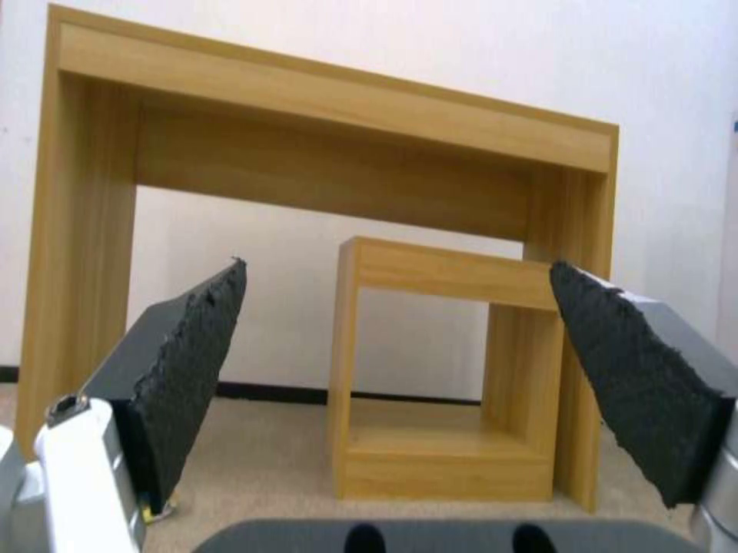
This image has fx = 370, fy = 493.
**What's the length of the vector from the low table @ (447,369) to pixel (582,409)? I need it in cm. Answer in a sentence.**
The low table @ (447,369) and pixel (582,409) are 63.0 cm apart.

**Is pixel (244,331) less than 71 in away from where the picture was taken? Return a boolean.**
true

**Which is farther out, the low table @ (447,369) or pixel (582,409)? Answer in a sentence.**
Comparing how far the low table @ (447,369) and pixel (582,409) are from the camera, the farther is the low table @ (447,369).

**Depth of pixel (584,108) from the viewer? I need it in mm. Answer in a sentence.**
The camera is separated from pixel (584,108) by 1653 mm.

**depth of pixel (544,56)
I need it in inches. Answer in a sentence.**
The depth of pixel (544,56) is 63.9 in.

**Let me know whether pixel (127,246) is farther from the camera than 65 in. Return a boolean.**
false

